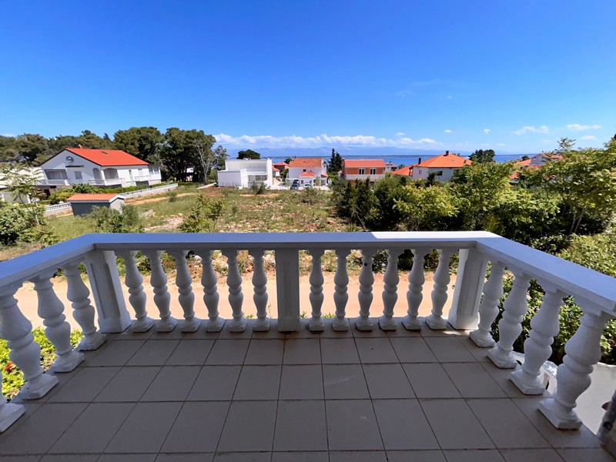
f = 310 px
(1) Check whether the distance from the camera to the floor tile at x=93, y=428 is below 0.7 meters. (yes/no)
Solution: no
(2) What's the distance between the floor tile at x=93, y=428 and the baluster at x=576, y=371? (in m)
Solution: 2.3 meters
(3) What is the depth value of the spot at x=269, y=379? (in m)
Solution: 1.5 meters
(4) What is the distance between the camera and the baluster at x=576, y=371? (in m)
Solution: 1.4 meters
